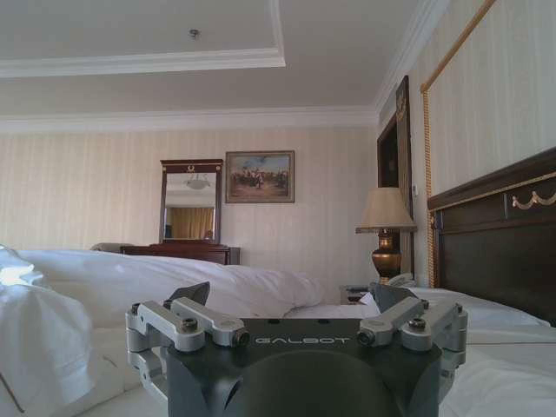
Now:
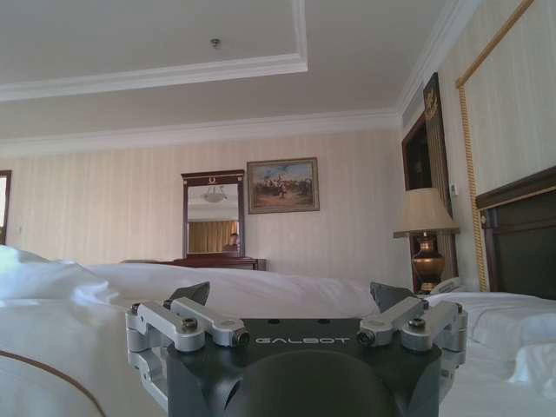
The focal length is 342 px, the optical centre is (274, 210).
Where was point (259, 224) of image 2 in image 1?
[235, 213]
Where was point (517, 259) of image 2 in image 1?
[456, 258]
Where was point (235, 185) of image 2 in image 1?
[214, 174]
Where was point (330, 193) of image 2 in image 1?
[306, 186]
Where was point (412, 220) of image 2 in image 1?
[372, 217]
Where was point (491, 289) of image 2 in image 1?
[434, 285]
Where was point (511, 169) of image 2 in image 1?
[457, 175]
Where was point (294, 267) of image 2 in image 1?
[267, 256]
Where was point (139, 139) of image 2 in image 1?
[120, 124]
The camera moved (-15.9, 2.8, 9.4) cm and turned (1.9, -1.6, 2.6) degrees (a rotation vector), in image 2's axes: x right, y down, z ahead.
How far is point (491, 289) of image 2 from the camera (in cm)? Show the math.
Match in image 1: (434, 285)
Lens distortion: small
Without the rotation = (434, 285) rotated by (-1.9, 1.6, -2.6) degrees = (451, 290)
Parallax in x = 451 - 491 = -40 px
Pixels from centre = 451 - 274 = 177 px
Depth = (focal length * move right - pixels from centre * move ahead) / parallax = (342 * (-15.9) - 177 * 9.4) / (-40) = (-5437.8 - 1663.8) / (-40) = -7101.6 / (-40) = 177.5 cm
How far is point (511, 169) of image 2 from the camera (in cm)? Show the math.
Match in image 1: (457, 175)
Lens distortion: small
Without the rotation = (457, 175) rotated by (-1.9, 1.6, -2.6) degrees = (467, 177)
Parallax in x = 467 - 511 = -44 px
Pixels from centre = 467 - 274 = 193 px
Depth = (focal length * move right - pixels from centre * move ahead) / parallax = (342 * (-15.9) - 193 * 9.4) / (-44) = (-5437.8 - 1814.2) / (-44) = -7252 / (-44) = 164.8 cm
